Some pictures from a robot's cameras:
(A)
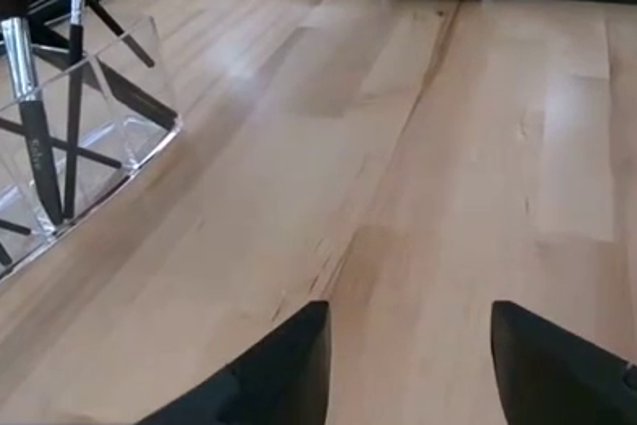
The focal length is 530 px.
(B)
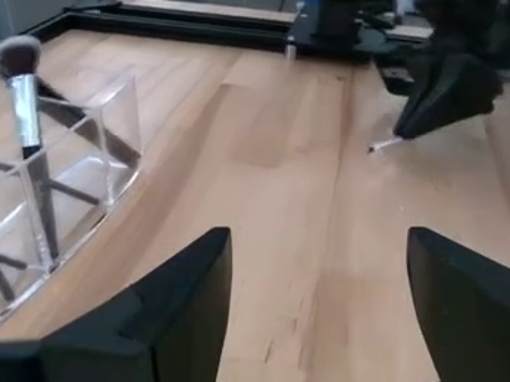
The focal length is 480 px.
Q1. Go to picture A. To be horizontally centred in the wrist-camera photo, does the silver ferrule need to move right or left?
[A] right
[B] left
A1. A

